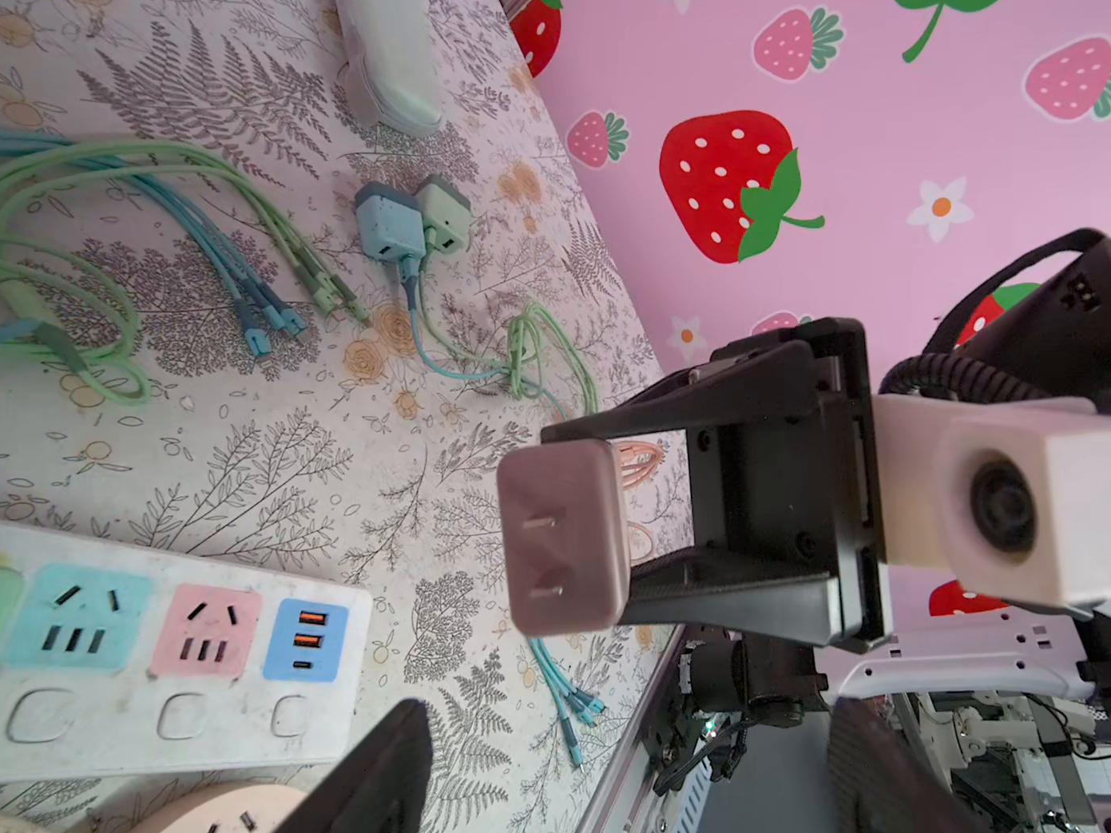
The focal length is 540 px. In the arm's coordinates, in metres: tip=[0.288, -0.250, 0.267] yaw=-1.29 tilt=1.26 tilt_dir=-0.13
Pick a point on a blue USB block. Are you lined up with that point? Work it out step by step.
Blue USB block: at (312, 624)
Going straight down, the gripper lands at: (171, 777)
Offset right in the image ~ 0.036 m
Offset up in the image ~ 0.063 m
Image right, in the arm's axes = (cos(yaw), sin(yaw)) = (cos(-1.29), sin(-1.29)) = (0.277, -0.961)
Image up, in the arm's axes = (-sin(yaw), cos(yaw)) = (0.961, 0.277)
Move = offset right * image right + offset up * image up = 0.036 * (0.277, -0.961) + 0.063 * (0.961, 0.277) = (0.071, -0.017) m
Target = tip + move = (0.288, -0.250) + (0.071, -0.017) = (0.359, -0.267) m
Distance to move = sqrt(0.071**2 + (-0.017)**2) = 0.073 m
Lined up (within 0.02 m)? 0.073 >= 0.02, so no
